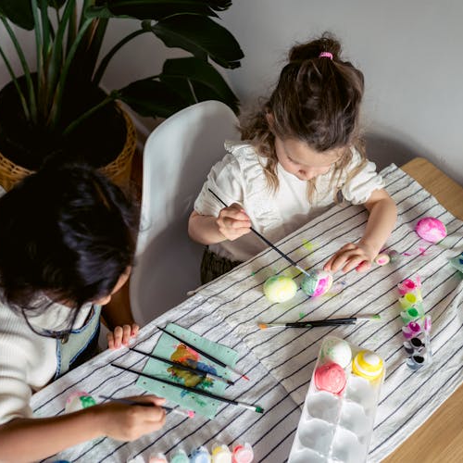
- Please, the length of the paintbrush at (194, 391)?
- Roughly 20 centimetres.
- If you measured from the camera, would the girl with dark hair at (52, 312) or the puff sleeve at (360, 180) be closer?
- The girl with dark hair.
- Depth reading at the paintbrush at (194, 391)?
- Roughly 124 centimetres.
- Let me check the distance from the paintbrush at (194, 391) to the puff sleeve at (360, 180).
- Roughly 43 centimetres.
